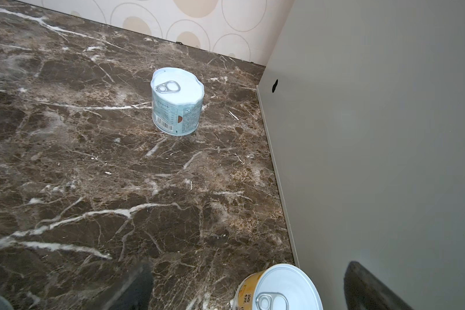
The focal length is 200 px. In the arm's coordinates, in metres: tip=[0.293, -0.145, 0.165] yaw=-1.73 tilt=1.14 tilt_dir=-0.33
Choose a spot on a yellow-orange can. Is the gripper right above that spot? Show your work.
Yellow-orange can: pixel (277, 307)
Where the gripper would land: (194, 300)
Offset right in the picture ≈ 0.068 m
Offset up in the picture ≈ -0.007 m
Picture right, in the arm's axes = (cos(yaw), sin(yaw)) = (cos(-1.73), sin(-1.73)) = (-0.159, -0.987)
Picture up, in the arm's axes = (-sin(yaw), cos(yaw)) = (0.987, -0.159)
Move = offset right · picture right + offset up · picture up = 0.068 · (-0.159, -0.987) + (-0.007) · (0.987, -0.159) = (-0.018, -0.066) m
Target = tip + move = (0.293, -0.145) + (-0.018, -0.066) = (0.275, -0.211) m
Length of the move = √((-0.018)² + (-0.066)²) = 0.068 m
Lined up (within 0.02 m)? 0.068 ≥ 0.02, so no
